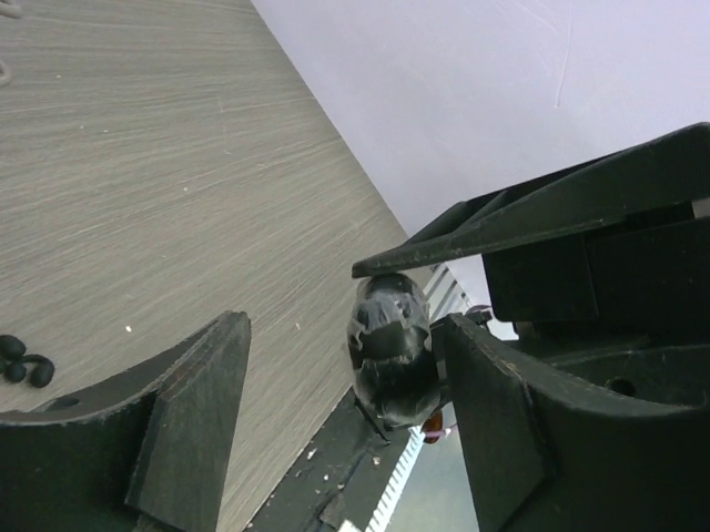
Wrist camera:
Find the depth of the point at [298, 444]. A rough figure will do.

429 mm

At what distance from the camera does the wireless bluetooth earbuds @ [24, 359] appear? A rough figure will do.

292 mm

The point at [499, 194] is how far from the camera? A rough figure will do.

188 mm

